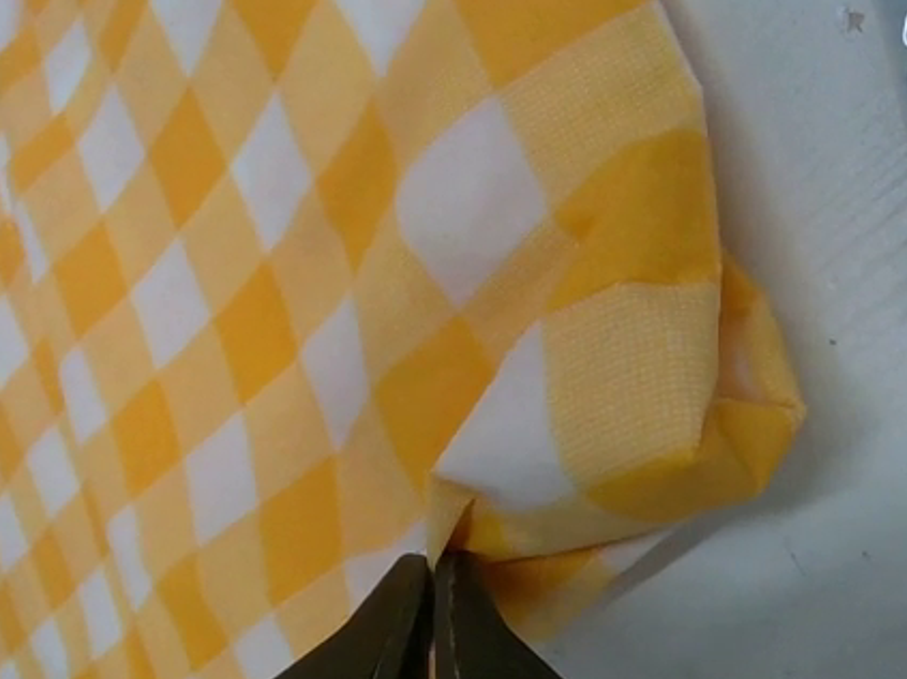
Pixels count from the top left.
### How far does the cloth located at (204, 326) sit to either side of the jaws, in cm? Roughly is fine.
6 left

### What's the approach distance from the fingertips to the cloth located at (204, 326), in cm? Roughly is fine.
8

